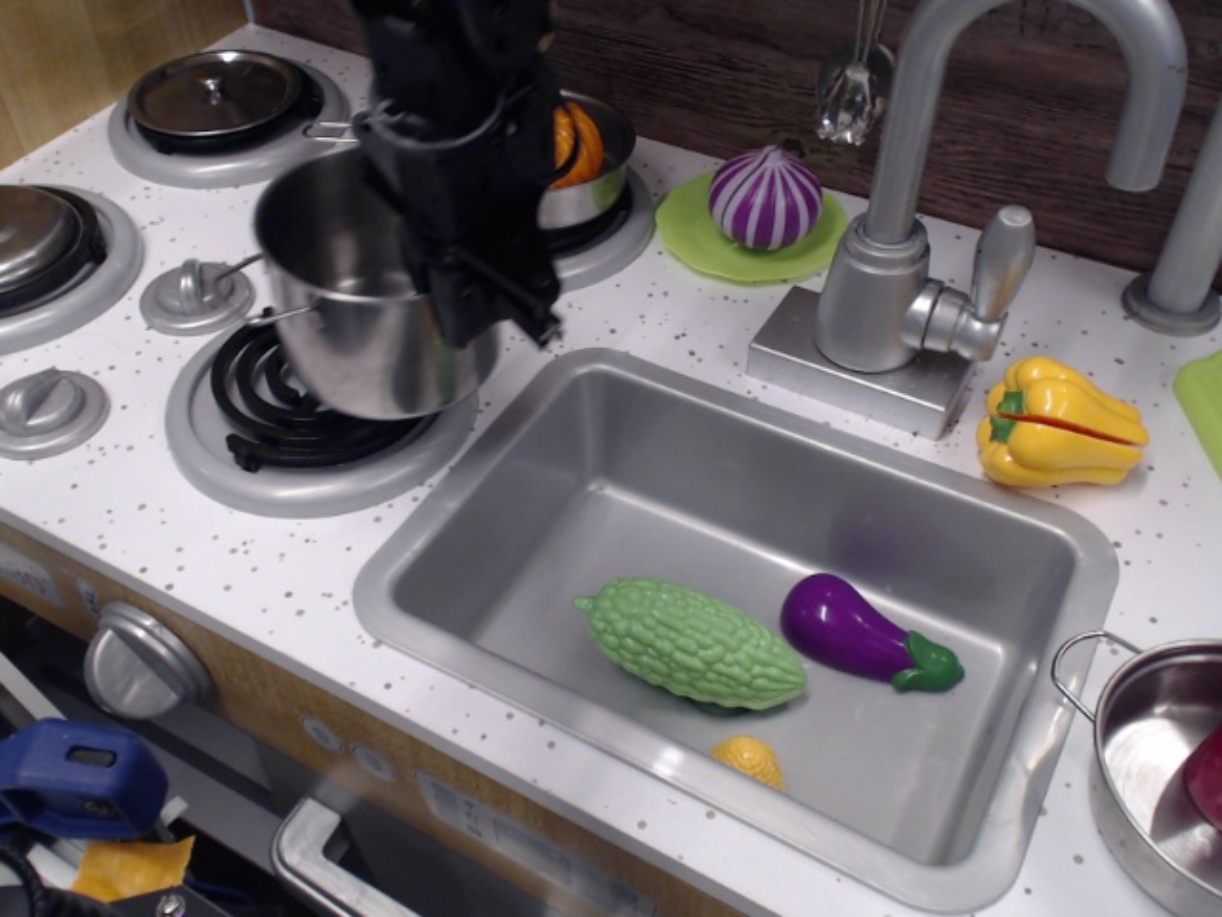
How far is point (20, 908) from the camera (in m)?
0.262
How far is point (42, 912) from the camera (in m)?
0.262
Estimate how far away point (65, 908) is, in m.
0.262
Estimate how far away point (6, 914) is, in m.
0.261
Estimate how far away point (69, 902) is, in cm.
26.3
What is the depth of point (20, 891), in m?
0.265
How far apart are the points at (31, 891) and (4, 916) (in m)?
0.007
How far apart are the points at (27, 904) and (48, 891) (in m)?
0.005
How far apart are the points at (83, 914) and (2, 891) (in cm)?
2.0
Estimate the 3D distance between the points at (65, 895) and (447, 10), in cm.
22.6
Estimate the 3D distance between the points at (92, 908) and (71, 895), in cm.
0.6
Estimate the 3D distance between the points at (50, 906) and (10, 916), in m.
0.009
